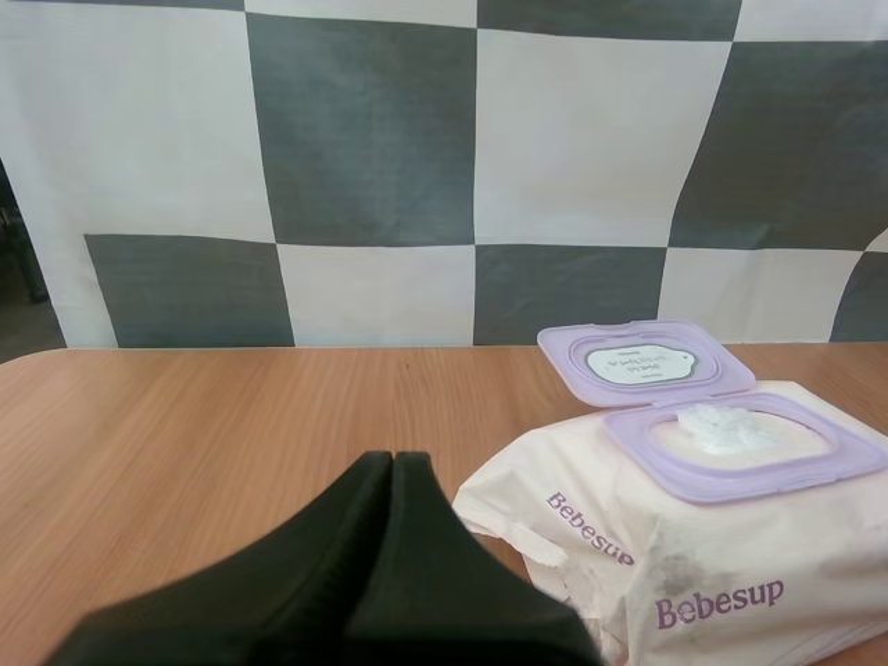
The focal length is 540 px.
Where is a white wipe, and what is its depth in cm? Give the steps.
Location: (722, 423)
Edges: (682, 427), (773, 435)
Size in pixels = √((773 - 682)² + (435 - 427)²) = 91 px
Real size ≈ 4.1 cm
Distance = focal length × real size / size in pixels = 540 × 4.1 / 91 = 24.3 cm
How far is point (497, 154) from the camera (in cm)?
39.6
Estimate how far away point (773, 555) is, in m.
0.195
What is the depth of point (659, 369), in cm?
29.3
